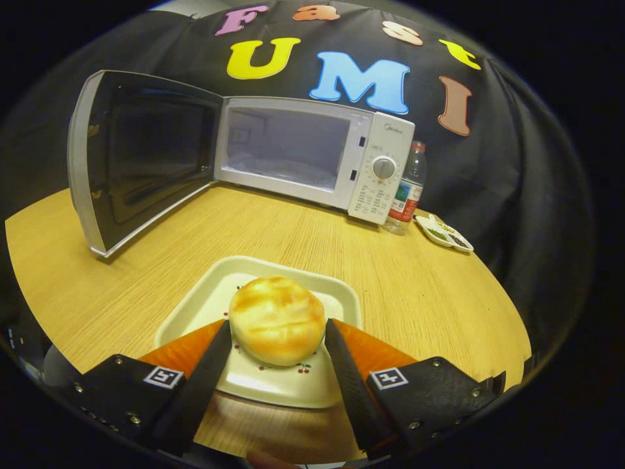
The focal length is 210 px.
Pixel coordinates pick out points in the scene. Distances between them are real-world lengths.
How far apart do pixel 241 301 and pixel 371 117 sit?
1.261ft

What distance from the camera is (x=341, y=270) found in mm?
270

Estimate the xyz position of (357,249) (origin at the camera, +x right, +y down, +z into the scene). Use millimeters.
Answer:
(72, 27, 330)

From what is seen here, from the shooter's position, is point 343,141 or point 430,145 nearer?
point 343,141

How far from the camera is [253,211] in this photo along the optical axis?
36.9cm

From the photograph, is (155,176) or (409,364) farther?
(155,176)

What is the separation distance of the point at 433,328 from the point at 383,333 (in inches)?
3.02

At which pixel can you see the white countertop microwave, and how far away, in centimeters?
(316,159), 41.0 centimeters

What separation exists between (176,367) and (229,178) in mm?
440

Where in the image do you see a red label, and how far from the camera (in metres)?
(406,191), 0.391 metres

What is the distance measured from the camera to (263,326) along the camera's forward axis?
11.5cm

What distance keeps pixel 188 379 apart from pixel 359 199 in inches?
15.54

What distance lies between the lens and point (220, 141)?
0.380 meters

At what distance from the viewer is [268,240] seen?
29.5 cm

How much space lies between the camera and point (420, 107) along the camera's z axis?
54.8 cm

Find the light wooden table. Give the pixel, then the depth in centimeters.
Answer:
(121, 286), 14.9 centimeters

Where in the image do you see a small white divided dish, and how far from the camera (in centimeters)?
(443,232), 49.4 centimeters

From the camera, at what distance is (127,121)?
134 millimetres

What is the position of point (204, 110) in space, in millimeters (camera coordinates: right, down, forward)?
(-183, -265, 288)

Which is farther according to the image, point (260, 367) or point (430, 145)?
point (430, 145)

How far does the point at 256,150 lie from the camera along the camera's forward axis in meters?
0.417
